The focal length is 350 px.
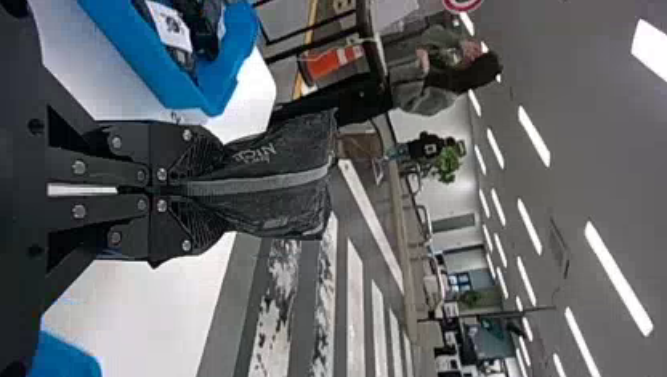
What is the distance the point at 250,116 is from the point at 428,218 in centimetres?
791.0

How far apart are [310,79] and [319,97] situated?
164.6 centimetres

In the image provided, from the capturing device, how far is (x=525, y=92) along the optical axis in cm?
472.6

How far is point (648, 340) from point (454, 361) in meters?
4.08

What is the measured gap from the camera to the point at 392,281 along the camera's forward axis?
18.132 ft

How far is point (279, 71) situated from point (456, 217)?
20.603 ft

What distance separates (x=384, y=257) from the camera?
5338 millimetres

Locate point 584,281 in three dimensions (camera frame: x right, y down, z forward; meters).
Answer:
(3.050, 1.131, 4.150)

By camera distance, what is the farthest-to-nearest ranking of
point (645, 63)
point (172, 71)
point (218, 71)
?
point (645, 63) > point (218, 71) > point (172, 71)

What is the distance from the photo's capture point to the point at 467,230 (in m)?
8.09

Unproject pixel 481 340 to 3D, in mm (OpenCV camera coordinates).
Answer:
(3009, 3093, 6977)

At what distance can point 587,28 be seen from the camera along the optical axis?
3095 mm

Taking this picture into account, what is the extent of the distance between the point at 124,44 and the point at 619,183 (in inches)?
156.95

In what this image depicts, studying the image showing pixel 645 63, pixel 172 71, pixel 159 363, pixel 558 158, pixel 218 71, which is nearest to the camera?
pixel 159 363

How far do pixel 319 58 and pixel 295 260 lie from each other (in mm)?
2013

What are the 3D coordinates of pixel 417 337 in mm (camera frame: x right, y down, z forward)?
(1454, 2576, 5969)

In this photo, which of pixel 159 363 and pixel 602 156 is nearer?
pixel 159 363

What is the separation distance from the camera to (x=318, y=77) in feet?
11.70

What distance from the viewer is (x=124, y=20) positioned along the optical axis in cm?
38.7

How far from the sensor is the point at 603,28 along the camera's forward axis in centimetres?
289.1

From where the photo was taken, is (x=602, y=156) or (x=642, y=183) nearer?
(x=642, y=183)

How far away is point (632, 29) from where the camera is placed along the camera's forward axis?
2572mm

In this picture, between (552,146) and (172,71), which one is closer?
(172,71)
